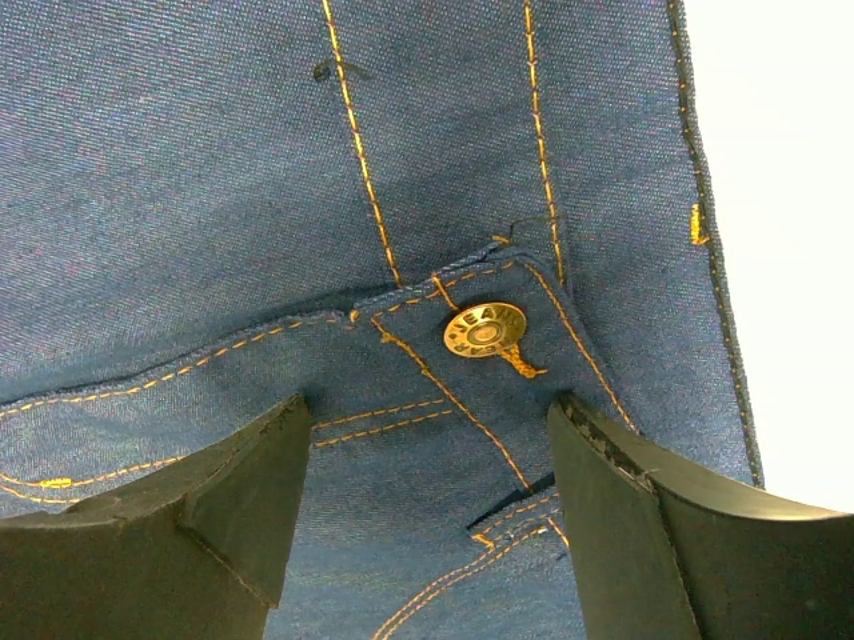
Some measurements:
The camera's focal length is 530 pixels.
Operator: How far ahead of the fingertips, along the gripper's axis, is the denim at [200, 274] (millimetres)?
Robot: 13 mm
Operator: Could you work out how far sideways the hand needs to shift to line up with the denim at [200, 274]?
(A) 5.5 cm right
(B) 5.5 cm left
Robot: (B)
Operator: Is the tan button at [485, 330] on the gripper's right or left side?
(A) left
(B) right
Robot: (B)
